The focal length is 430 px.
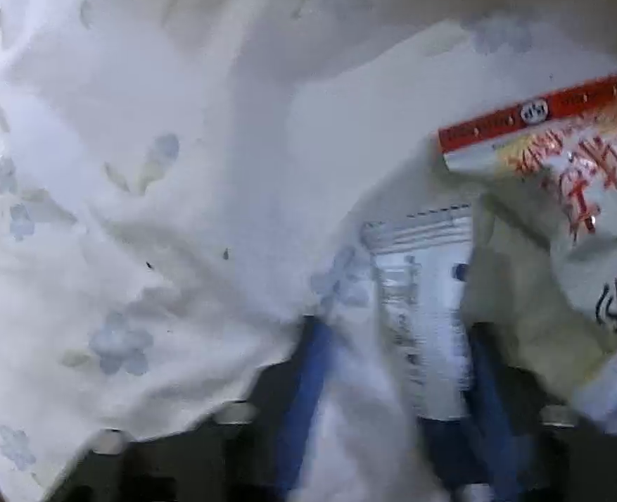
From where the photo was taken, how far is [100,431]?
129mm

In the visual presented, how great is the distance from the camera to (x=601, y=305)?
0.233 ft

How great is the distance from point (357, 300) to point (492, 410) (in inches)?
1.82

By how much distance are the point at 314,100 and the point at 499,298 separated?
0.243 feet

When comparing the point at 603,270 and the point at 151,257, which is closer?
the point at 603,270

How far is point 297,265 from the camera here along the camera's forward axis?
0.116 metres

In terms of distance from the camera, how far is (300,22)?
0.111m

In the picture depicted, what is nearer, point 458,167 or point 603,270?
point 603,270

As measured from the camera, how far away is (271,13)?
0.368 ft

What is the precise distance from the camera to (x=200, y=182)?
0.389ft

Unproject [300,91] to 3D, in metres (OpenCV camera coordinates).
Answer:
(-0.003, -0.043, 0.113)

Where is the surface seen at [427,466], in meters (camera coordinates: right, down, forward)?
(0.032, 0.064, 0.113)

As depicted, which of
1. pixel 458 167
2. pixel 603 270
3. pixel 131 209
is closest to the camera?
pixel 603 270

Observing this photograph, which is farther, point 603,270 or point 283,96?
point 283,96

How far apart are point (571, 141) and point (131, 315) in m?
0.128

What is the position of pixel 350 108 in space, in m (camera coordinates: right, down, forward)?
(0.010, -0.038, 0.111)

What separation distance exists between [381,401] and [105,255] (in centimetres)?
9.3

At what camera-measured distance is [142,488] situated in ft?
0.234

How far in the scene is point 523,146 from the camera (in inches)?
3.47

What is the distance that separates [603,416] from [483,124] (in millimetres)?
76

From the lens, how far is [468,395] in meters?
0.099

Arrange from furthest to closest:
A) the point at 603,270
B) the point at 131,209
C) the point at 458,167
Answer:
the point at 131,209, the point at 458,167, the point at 603,270

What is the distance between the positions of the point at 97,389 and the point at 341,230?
3.84 inches
